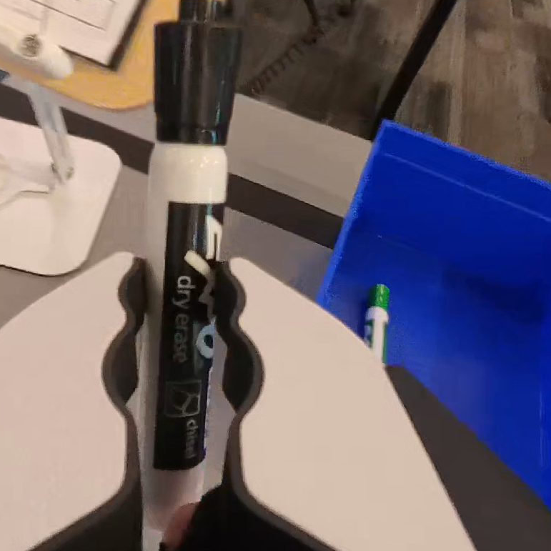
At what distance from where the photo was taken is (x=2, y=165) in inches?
18.03

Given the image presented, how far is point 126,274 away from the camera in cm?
11.4

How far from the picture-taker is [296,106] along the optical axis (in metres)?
2.143

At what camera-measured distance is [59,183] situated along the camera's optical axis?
18.17 inches

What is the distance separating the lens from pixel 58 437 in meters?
0.075

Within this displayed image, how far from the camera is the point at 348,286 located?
503mm

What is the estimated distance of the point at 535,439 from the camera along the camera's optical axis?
0.453 m

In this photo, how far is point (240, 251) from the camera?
0.493 meters

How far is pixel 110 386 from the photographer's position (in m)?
0.087

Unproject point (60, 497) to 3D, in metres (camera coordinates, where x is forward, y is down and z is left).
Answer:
(0.067, 0.028, 0.027)
